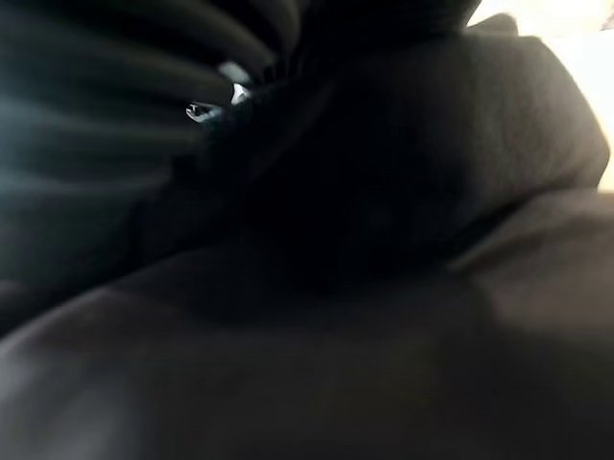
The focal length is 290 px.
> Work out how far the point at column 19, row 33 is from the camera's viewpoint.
roughly 4.9 cm
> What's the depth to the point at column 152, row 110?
roughly 7.8 cm
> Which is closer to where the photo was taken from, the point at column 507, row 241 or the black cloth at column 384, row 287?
the black cloth at column 384, row 287
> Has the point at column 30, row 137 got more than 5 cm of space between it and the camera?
yes
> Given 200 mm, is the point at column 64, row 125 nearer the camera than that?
yes
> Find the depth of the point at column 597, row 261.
roughly 8.3 cm
